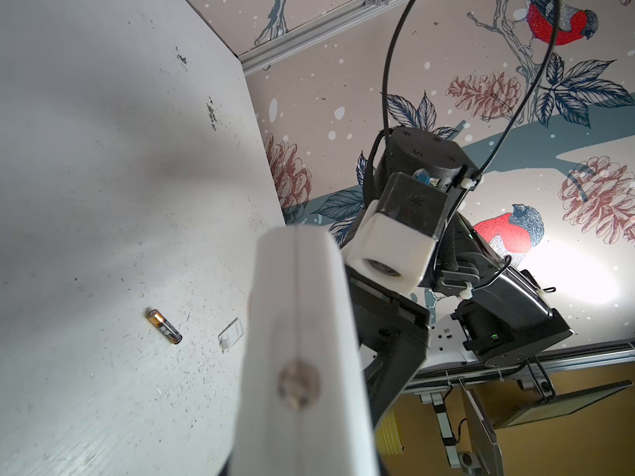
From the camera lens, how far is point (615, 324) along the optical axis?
759 mm

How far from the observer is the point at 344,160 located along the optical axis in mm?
790

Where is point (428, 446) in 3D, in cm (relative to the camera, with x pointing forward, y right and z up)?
(86.4, 33.8, -60.2)

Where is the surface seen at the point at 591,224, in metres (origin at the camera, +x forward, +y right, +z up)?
(0.714, 0.679, 0.031)

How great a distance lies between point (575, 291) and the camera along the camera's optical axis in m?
0.753

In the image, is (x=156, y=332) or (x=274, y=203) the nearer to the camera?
(x=156, y=332)

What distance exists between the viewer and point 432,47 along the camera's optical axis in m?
0.716

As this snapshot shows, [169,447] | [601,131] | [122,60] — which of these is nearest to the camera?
[169,447]

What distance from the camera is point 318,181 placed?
0.812 meters

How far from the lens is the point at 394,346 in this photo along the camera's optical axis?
0.173 meters

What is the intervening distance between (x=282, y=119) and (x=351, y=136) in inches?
8.52

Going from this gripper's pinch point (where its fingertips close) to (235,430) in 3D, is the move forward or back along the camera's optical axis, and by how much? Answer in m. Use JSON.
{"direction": "back", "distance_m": 0.030}

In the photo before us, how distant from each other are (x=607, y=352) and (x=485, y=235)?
42.1 centimetres

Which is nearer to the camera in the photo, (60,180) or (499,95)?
(60,180)

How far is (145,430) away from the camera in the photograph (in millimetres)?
223

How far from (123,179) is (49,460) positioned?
213 mm

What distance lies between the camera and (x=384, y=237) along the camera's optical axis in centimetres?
12.9

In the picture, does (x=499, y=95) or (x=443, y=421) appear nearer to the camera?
(x=499, y=95)

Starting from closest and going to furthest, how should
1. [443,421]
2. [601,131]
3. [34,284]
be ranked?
[34,284] < [601,131] < [443,421]

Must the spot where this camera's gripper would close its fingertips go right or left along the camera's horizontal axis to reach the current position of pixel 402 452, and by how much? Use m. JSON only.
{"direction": "right", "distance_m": 0.026}

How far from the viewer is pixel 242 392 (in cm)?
7.0

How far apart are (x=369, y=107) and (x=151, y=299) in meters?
0.712

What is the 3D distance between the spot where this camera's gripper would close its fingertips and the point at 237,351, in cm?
33.0

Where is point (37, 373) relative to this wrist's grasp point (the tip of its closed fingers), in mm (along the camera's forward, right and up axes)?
(66, -172, -32)

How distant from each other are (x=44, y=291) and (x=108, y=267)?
0.051 m

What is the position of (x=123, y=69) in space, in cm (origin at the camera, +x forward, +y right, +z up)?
(29.2, -22.6, 18.2)

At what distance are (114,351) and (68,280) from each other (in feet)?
0.213
